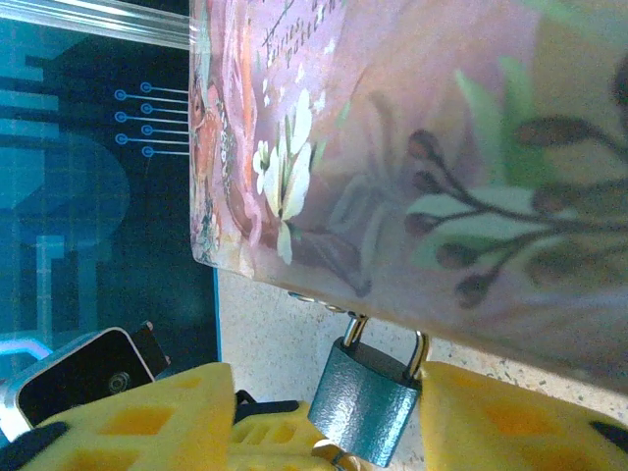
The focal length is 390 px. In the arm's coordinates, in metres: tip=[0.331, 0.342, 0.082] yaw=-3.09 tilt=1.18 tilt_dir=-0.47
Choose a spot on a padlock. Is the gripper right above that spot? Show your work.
Padlock: pixel (368, 402)
Going straight down, the gripper lands at: (343, 378)
Offset right in the image ≈ 0.006 m
Offset up in the image ≈ -0.005 m
Image right, in the arm's axes = (cos(yaw), sin(yaw)) = (cos(-3.09), sin(-3.09)) = (-0.999, -0.052)
Image up, in the arm's axes = (-sin(yaw), cos(yaw)) = (0.052, -0.999)
Move = offset right · image right + offset up · image up = 0.006 · (-0.999, -0.052) + (-0.005) · (0.052, -0.999) = (-0.006, 0.005) m
New position = tip + move = (0.331, 0.342) + (-0.006, 0.005) = (0.325, 0.347) m
Length of the move = √((-0.006)² + 0.005²) = 0.008 m
Lined up (within 0.02 m)? 0.008 < 0.02, so yes
